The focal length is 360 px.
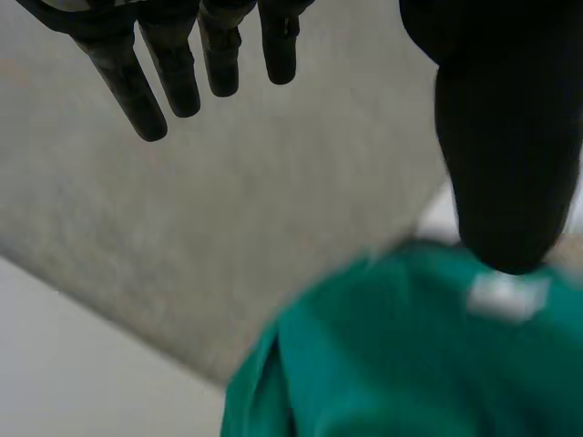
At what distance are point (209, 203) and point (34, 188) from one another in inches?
9.51

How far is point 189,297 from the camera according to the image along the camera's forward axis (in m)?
0.548

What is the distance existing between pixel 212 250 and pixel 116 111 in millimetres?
241

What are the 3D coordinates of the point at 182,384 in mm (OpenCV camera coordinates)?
(-162, 241, 524)

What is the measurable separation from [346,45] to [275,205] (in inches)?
10.49

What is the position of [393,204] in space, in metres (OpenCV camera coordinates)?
(0.165, -0.028, 0.581)

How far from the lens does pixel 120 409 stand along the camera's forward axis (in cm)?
46.2

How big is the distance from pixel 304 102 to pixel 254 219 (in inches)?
7.63

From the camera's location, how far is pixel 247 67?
522 mm

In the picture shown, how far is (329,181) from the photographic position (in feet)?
1.837

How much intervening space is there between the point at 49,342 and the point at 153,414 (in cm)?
16.7

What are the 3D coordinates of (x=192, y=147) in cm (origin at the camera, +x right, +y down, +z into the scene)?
(-14.6, -10.8, 52.3)

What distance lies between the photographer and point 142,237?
1.730ft

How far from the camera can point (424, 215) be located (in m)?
0.591

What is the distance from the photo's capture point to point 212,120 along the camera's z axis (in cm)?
52.3

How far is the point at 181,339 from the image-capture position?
0.554 meters

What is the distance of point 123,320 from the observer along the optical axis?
53.8 cm
